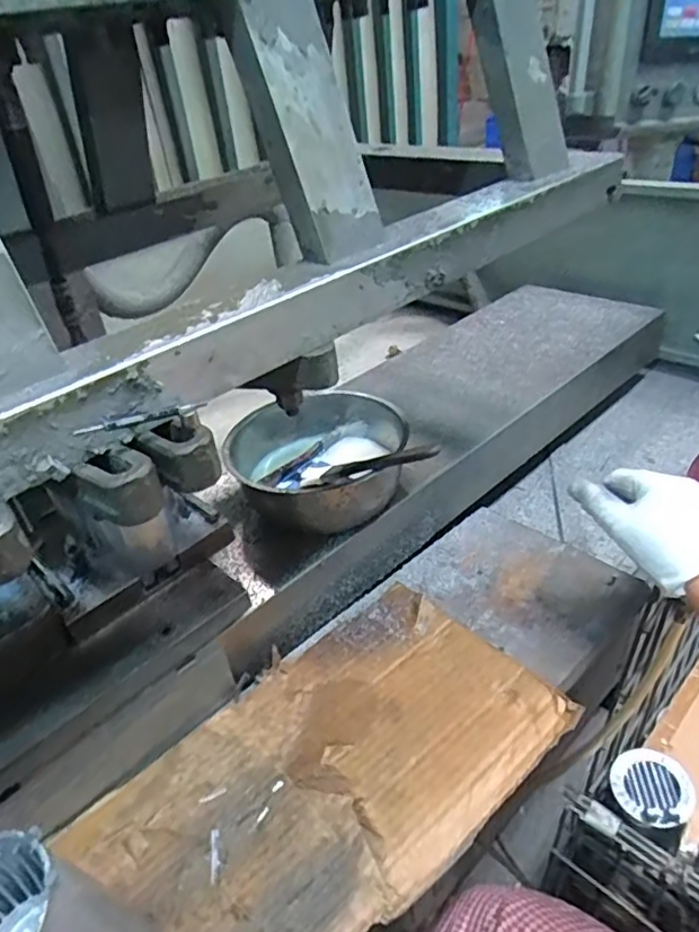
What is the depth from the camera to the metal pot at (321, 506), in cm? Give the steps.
Opposite edges: (221, 447), (405, 447)
Physical size across the view ~ 19.5 cm
Apparent size = 405 - 221 = 184 px
Focal length ~ 630 px
Depth = focal length * physical size / apparent size = 630 * 19.5 / 184 = 66.8 cm
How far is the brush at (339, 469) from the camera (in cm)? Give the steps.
Opposite edges: (260, 480), (438, 454)
Physical size across the view ~ 17.7 cm
Apparent size = sqrt((438 - 260)**2 + (480 - 454)**2) = 180 px
Depth = focal length * physical size / apparent size = 630 * 17.7 / 180 = 62.0 cm
